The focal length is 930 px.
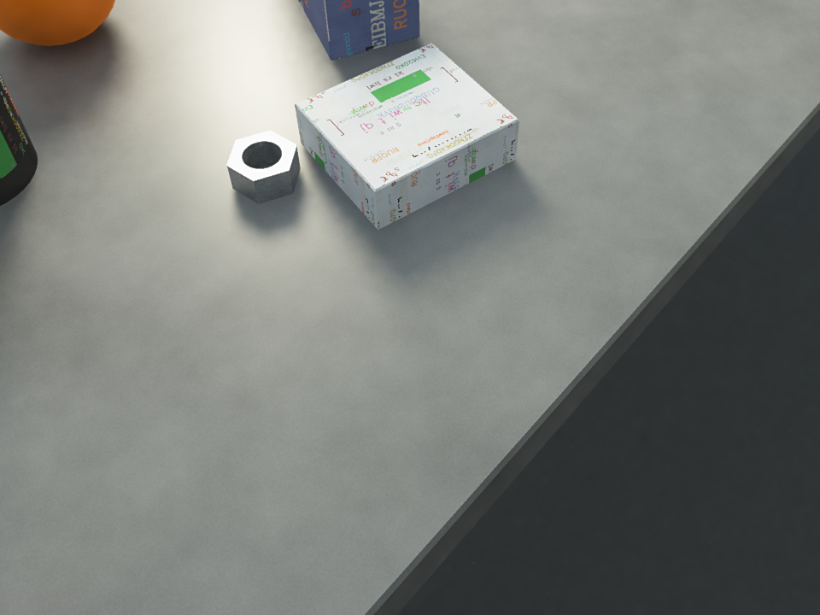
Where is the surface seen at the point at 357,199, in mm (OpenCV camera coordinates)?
(-26, -54, 467)

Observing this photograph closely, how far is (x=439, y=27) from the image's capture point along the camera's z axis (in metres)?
0.561

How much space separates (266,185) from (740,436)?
1010 millimetres

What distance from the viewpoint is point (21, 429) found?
39.9 cm

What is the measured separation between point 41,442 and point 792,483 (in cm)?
109.8

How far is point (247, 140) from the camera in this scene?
0.480 m

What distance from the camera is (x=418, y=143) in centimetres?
46.0

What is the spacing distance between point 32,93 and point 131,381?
0.218m

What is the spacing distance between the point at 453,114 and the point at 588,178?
0.078 m

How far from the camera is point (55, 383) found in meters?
0.413

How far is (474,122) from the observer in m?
0.467

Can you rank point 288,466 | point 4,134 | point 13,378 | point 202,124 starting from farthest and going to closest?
point 202,124 > point 4,134 > point 13,378 > point 288,466

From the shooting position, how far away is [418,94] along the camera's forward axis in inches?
18.96

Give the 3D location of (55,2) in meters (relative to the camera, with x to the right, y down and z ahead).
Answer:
(-0.195, -0.168, 0.513)

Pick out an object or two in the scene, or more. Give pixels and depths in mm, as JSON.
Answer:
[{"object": "box", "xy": [407, 133], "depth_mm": 464}]

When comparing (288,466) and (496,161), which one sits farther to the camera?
(496,161)

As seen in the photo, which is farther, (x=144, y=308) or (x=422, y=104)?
(x=422, y=104)

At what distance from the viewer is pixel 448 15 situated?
0.568 meters
